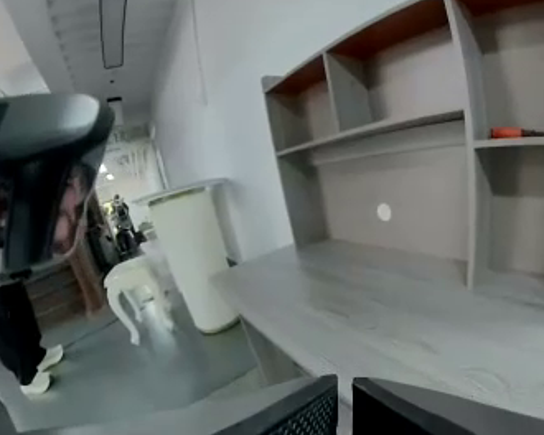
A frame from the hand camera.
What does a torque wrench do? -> It tightens a fastener to a set torque.
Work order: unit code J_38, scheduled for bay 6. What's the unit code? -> J_38
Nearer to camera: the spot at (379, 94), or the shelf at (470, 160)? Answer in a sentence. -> I'd say the shelf at (470, 160).
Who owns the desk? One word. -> Unknown
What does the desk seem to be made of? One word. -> Wood
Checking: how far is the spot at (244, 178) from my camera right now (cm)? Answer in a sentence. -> It's about 146.2 cm away.
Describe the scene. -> A grey desk with open shelves above it stands against a white wall, with an orange and black item on one shelf. To the left are a tall white cylindrical object, a small white piece of furniture with curved legs, and someone's dark trousers and white shoes. Dark equipment parts intrude at the left and bottom edges.
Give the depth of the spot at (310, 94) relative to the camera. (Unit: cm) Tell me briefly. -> 80.5 cm, roughly.
